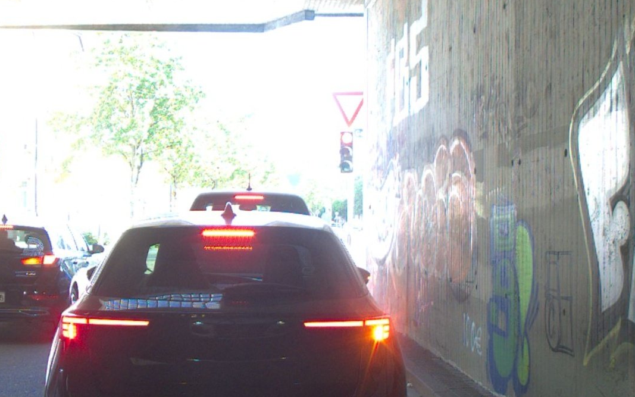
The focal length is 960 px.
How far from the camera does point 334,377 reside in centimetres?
439

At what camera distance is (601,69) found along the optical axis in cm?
595

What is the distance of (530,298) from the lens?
23.7 feet

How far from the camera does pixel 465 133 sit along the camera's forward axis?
9.36 m

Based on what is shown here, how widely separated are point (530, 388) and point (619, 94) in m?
2.50

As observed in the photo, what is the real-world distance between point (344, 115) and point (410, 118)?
772 centimetres

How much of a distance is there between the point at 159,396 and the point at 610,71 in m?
3.31

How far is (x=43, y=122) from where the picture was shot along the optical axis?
199 feet

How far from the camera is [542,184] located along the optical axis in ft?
22.9

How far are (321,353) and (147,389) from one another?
2.65 ft

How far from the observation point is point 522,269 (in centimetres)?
750

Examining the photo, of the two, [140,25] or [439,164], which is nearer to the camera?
[439,164]

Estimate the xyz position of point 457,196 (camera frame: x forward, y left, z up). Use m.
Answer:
(9.57, -1.39, 0.01)

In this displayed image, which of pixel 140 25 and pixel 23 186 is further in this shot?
pixel 23 186

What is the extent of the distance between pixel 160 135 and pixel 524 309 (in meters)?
55.9

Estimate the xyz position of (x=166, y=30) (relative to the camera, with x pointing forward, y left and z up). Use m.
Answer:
(17.54, 2.76, 2.94)

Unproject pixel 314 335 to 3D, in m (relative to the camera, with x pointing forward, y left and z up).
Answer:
(4.53, 0.02, -0.62)

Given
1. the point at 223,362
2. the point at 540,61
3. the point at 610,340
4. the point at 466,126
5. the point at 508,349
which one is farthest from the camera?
the point at 466,126

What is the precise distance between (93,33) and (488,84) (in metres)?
10.8

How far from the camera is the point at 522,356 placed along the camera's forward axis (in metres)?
7.40

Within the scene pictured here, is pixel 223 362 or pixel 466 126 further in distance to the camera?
pixel 466 126

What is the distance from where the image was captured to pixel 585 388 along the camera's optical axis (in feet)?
20.1

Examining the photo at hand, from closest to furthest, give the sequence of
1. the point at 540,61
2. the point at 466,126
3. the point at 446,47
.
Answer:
1. the point at 540,61
2. the point at 466,126
3. the point at 446,47
